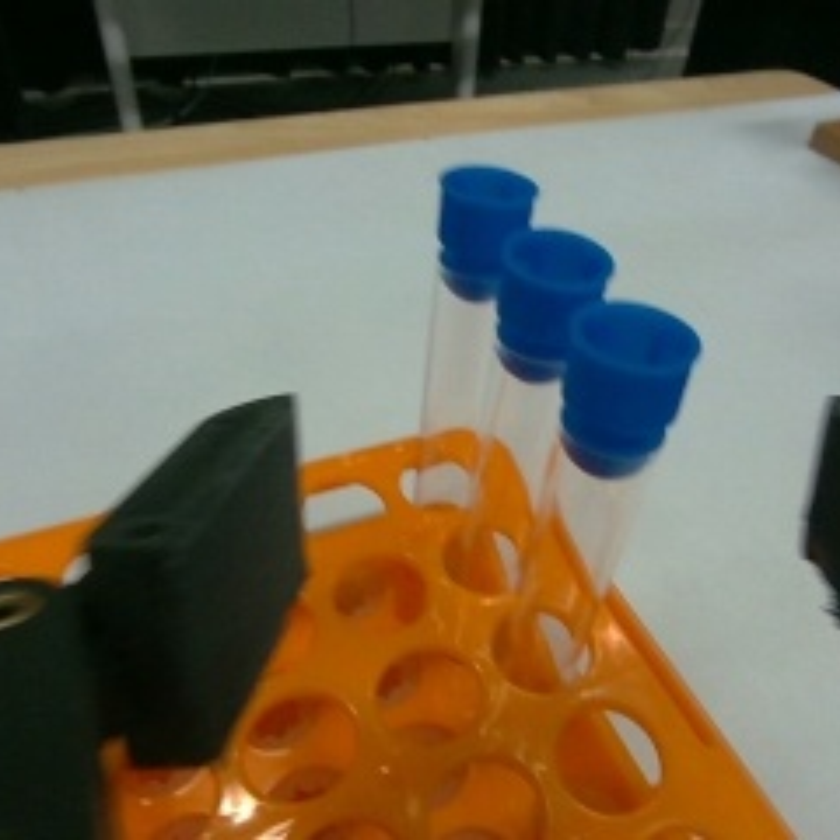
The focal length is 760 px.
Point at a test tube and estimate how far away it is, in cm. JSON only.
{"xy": [488, 194], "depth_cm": 12.7}
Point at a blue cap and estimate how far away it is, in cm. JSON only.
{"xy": [631, 344], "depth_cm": 9.8}
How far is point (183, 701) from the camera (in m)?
0.07
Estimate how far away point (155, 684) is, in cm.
6.7
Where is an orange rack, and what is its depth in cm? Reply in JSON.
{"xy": [397, 743], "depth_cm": 12.4}
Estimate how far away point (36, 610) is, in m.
0.06
